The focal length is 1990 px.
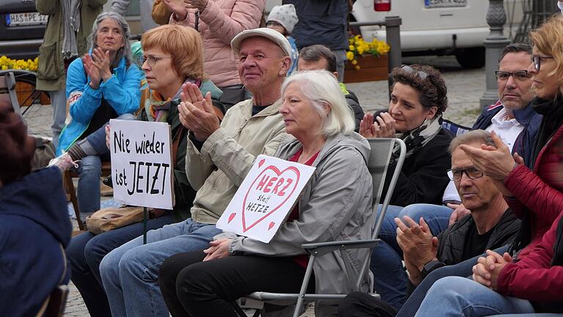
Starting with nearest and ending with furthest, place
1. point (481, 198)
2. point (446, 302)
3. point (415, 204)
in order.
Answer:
1. point (446, 302)
2. point (481, 198)
3. point (415, 204)

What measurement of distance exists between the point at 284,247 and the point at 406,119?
95.4 inches

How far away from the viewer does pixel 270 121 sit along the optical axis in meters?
10.2

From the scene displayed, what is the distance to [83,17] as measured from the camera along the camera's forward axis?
19.5 meters

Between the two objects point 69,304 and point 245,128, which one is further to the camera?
point 69,304

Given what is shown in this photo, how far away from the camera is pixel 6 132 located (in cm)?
586

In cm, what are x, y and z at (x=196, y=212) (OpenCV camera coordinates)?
(-44, 28, 1030)

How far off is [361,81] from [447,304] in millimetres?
20159

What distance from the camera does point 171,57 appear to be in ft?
36.9

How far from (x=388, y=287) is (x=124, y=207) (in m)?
1.69

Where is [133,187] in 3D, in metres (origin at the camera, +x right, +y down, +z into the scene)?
(-0.78, 0.15, 10.55)

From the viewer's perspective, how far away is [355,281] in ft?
29.6

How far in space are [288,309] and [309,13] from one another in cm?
1088

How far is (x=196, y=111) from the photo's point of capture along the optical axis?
31.8 feet

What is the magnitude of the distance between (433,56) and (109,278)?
78.0 feet

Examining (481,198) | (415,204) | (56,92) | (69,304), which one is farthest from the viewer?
(56,92)

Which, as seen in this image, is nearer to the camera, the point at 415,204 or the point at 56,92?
the point at 415,204

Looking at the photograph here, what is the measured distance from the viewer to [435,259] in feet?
28.9

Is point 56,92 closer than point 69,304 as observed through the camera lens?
No

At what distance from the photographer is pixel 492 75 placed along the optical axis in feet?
72.7

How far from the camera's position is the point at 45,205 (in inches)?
231

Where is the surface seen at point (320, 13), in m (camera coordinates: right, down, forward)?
(0.40, -1.47, 20.12)

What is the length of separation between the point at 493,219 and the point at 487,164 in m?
1.08
